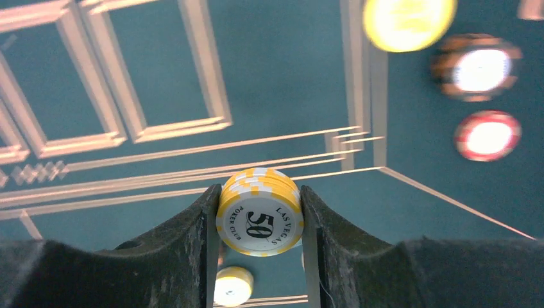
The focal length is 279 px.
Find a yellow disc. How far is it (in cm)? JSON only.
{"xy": [408, 19], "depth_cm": 18.7}
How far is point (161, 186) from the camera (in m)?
0.255
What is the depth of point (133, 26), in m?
0.198
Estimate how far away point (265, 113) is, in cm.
22.3
